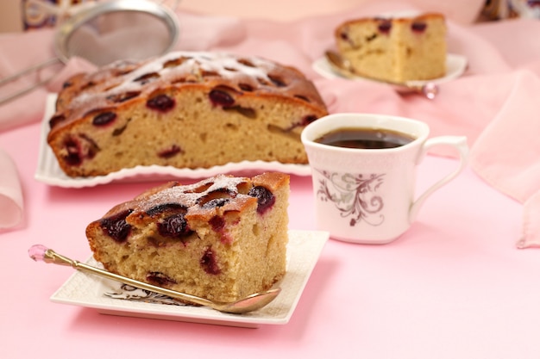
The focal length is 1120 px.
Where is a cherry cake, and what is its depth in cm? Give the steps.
Position in the image: (182, 114)
Opposite edges: (50, 124), (322, 103)
Size in the image = √((322 − 50)² + (124 − 103)²) = 273 px
True size ≈ 20.1 cm
Depth = focal length × true size / size in the image = 1120 × 20.1 / 273 = 82.5 cm
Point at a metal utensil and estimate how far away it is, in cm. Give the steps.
Position in the image: (220, 306)
Opposite edges: (28, 253), (265, 305)
Size in the image = √((265 − 28)² + (305 − 253)²) = 243 px
True size ≈ 13.1 cm
Depth = focal length × true size / size in the image = 1120 × 13.1 / 243 = 60.4 cm
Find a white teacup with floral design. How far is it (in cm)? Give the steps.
Position in the image: (371, 177)
Opposite edges: (316, 201), (464, 138)
Size in the image = √((464 − 316)² + (201 − 138)²) = 161 px
True size ≈ 10.1 cm
Depth = focal length × true size / size in the image = 1120 × 10.1 / 161 = 70.3 cm
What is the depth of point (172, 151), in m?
0.835
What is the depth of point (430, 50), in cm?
103.3
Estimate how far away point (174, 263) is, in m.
0.634
